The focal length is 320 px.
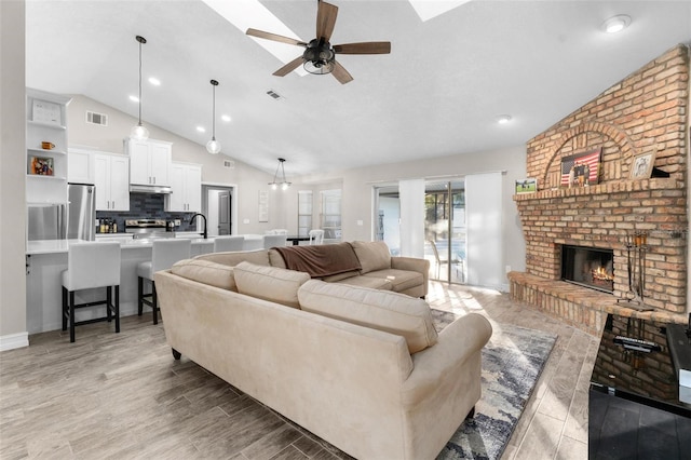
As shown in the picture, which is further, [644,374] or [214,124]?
[214,124]

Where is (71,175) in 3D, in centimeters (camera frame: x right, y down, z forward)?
(-480, -96, 558)

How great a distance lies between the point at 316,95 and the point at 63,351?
4.08 m

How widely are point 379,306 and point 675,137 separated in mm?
3548

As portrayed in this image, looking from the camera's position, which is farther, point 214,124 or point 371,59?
point 214,124

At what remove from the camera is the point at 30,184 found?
3660 mm

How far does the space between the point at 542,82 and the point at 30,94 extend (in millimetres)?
5668

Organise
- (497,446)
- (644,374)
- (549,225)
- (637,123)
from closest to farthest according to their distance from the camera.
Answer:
(644,374) → (497,446) → (637,123) → (549,225)

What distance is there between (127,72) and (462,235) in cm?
633

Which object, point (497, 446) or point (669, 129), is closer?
point (497, 446)

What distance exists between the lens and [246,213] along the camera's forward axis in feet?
27.6

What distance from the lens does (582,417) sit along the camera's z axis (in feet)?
6.28

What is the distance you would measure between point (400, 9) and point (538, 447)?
3.40 m

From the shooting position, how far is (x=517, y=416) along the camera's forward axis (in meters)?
1.90

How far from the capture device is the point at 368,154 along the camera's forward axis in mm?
6418

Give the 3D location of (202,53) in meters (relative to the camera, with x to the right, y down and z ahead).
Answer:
(-1.91, -2.36, 4.25)

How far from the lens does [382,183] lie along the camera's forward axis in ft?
22.6

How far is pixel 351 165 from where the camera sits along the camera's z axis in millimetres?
7219

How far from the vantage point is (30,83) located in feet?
18.1

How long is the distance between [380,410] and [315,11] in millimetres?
3430

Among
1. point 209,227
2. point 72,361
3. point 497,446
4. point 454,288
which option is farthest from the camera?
point 209,227

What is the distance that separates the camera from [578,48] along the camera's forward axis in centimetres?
292

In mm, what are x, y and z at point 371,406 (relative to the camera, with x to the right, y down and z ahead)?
(108, 722, 1302)
